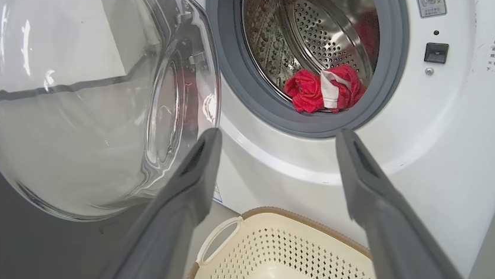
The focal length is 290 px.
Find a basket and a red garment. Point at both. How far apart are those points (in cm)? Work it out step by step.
Basket: pixel (284, 260), depth ≈ 62.5 cm
Red garment: pixel (302, 85), depth ≈ 55.3 cm
Offset in the image plane ≈ 37.4 cm
Depth offset = 62.5 − 55.3 = 7.2 cm
Total distance = √(offset in the image plane² + depth offset²) = √(37.4² + 7.2²) = 38.1 cm
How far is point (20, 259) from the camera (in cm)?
22.8
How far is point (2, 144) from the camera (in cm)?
21.5
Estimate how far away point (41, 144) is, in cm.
23.7
